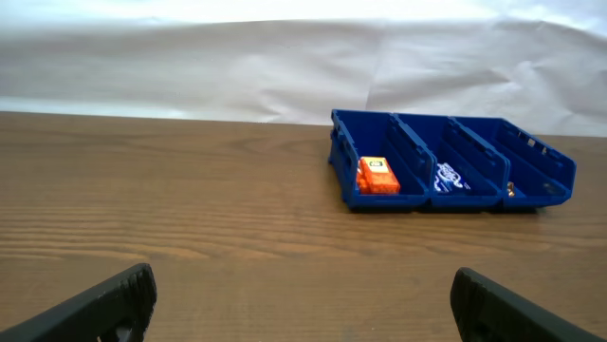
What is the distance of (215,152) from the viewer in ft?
1.653

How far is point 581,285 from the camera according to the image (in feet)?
1.075

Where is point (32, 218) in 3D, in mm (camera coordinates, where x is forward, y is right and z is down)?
(341, -296, 53)

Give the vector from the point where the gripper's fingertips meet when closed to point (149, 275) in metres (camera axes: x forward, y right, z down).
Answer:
(0.001, -0.047, -0.003)

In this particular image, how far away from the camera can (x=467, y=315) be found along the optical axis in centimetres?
8.2

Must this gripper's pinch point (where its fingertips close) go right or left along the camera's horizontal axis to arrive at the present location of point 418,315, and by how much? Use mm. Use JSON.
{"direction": "right", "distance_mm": 112}

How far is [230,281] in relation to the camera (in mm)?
295

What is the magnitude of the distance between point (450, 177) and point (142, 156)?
0.459 metres

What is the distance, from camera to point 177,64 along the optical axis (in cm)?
55.1

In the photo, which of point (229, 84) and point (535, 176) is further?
point (229, 84)

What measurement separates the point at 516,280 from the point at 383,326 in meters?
0.169

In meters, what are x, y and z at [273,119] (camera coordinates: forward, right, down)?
(0.615, -0.046, -0.105)

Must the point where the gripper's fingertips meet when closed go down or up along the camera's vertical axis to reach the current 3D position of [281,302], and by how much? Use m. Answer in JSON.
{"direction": "down", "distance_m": 0.084}

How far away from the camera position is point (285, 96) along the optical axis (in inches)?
23.29

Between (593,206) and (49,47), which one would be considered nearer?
(593,206)

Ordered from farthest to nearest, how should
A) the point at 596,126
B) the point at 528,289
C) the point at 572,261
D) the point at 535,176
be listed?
1. the point at 596,126
2. the point at 535,176
3. the point at 572,261
4. the point at 528,289

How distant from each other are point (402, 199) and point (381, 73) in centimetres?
29.2

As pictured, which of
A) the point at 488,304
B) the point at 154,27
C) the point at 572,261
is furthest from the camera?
the point at 154,27

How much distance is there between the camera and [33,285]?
27.3 centimetres

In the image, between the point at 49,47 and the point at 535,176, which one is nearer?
the point at 535,176

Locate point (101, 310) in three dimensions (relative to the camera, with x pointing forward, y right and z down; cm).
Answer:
(7.6, -4.9, 3.4)

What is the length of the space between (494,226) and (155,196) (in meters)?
0.444

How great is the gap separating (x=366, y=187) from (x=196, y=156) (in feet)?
0.889

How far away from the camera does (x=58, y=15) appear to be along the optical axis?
0.502 m

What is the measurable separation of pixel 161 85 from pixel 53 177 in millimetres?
243

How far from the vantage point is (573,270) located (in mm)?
346

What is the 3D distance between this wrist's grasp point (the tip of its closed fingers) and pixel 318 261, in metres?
0.238
